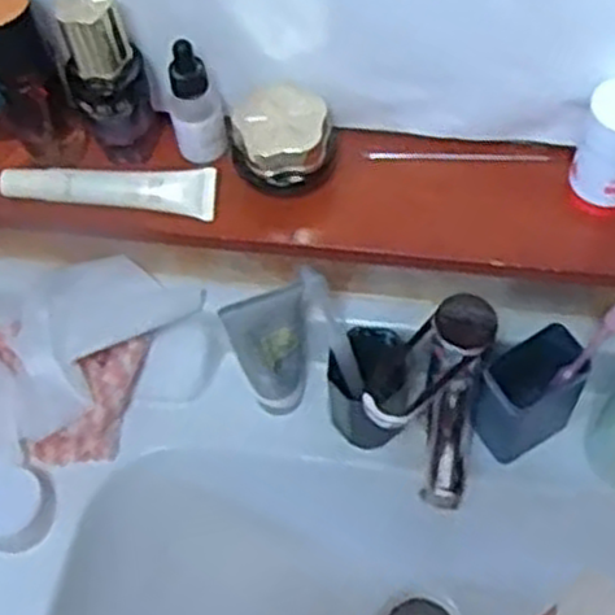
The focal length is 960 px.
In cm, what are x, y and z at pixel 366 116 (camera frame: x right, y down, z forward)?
(3.4, -10.9, 54.2)

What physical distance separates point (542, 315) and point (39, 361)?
38.4cm

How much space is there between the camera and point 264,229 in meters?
0.539

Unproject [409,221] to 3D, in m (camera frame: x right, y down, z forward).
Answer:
(0.058, -0.049, 0.543)

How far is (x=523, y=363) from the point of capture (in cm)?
70.0

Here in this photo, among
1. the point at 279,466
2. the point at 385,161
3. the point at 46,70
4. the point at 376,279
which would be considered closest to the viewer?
the point at 46,70

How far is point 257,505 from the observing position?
81.4 cm

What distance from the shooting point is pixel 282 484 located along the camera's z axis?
82.0 centimetres

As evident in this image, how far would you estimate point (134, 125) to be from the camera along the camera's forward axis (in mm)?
531

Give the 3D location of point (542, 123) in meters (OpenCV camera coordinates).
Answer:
(0.129, -0.100, 0.516)

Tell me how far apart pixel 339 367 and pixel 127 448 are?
18.7 centimetres

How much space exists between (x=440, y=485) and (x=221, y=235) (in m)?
0.233

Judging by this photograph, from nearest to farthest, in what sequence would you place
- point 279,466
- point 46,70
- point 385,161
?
point 46,70 → point 385,161 → point 279,466

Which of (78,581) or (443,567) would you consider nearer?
(78,581)

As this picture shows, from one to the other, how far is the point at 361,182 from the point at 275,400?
27.9cm

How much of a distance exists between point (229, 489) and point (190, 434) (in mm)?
57

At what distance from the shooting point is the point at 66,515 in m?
0.757

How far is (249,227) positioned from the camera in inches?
21.19

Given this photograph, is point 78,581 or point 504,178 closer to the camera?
point 504,178

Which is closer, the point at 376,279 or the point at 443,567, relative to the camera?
the point at 376,279

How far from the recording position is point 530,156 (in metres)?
0.535

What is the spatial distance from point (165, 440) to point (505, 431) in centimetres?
26.6

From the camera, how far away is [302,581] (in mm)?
815
